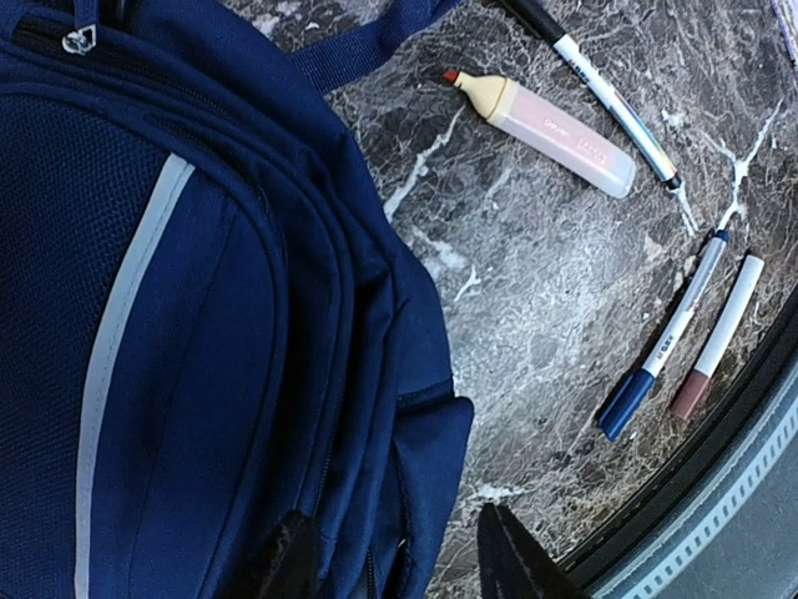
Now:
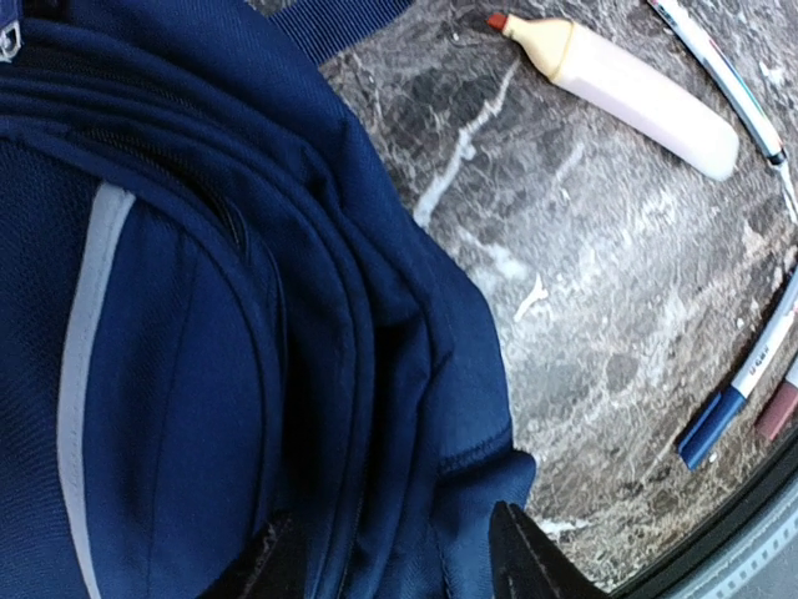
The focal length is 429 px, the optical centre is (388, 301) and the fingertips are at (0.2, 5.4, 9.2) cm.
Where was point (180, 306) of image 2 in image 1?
[218, 247]
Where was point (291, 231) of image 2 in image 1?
[297, 209]
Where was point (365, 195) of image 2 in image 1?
[354, 184]
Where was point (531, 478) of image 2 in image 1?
[470, 422]
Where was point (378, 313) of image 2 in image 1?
[357, 270]
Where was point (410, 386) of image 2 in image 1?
[379, 323]
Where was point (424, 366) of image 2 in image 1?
[389, 309]
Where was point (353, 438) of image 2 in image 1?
[335, 359]
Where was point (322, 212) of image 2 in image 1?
[321, 196]
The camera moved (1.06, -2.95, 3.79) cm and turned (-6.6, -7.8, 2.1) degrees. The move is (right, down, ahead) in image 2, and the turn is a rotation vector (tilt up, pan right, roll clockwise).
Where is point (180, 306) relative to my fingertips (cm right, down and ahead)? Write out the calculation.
In image 1: (218, 247)
Lens distortion: significant, but it mostly cancels in the depth
Without the rotation = (218, 247) rotated by (6.6, 7.8, -2.1) degrees = (277, 204)
Parallax in y = 204 − 306 = -102 px
Pixels from centre = 204 − 301 = -97 px
Depth = (focal length × move down − pixels from centre × move ahead) ÷ parallax = (429 × (-2.95) − (-97) × 3.79) ÷ (-102) = (-1265.55 − (-367.63)) ÷ (-102) = -897.92 ÷ (-102) = 8.8 cm
Right of the camera ≈ -4.7 cm
Down from the camera ≈ 0.1 cm
Offset = (right, down, depth) − fingertips = (-4.7, 0.1, 8.8) − (0.2, 5.4, 9.2) = (-4.9, -5.3, -0.4) cm
If I closed now, would that point be between the fingertips? no
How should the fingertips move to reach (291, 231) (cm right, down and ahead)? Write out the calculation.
In image 1: (297, 209)
Lens distortion: small
Without the rotation = (297, 209) rotated by (6.6, 7.8, -2.1) degrees = (351, 161)
Parallax in y = 161 − 231 = -70 px
Pixels from centre = 161 − 301 = -140 px
Depth = (focal length × move down − pixels from centre × move ahead) ÷ parallax = (429 × (-2.95) − (-140) × 3.79) ÷ (-70) = (-1265.55 − (-530.6)) ÷ (-70) = -734.95 ÷ (-70) = 10.5 cm
Right of the camera = (x − centre x) × depth ÷ focal length = (291 − 388) × 10.5 ÷ 429 = -2.4 cm
Down from the camera = (y − centre y) × depth ÷ focal length = (231 − 301) × 10.5 ÷ 429 = -1.7 cm
Offset = (right, down, depth) − fingertips = (-2.4, -1.7, 10.5) − (0.2, 5.4, 9.2) = (-2.6, -7.1, 1.3) cm
If I closed now, would that point be between the fingertips? no
